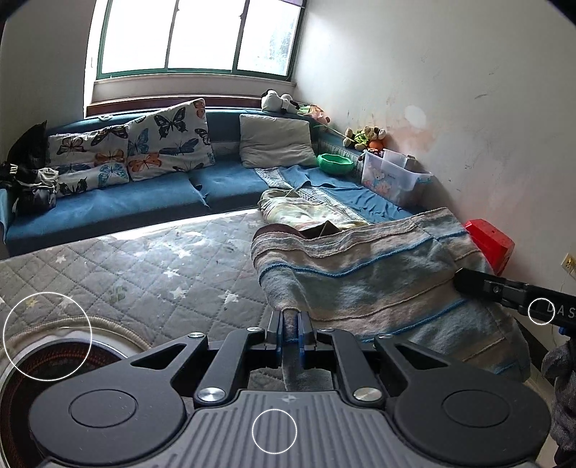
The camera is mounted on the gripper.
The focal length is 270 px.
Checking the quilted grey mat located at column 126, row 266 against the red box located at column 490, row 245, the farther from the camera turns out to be the red box.
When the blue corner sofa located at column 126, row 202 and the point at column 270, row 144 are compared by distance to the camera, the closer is the blue corner sofa located at column 126, row 202.
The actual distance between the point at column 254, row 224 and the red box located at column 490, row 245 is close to 1.17 m.
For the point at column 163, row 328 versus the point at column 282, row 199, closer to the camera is the point at column 163, row 328.
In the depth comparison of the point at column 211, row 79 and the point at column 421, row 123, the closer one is the point at column 421, row 123.
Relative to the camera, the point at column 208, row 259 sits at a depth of 0.40 m.
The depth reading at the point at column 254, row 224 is 0.50 m.
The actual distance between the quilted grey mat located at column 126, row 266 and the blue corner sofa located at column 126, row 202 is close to 0.98 m.
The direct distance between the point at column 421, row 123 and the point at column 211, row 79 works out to 1.87 m.
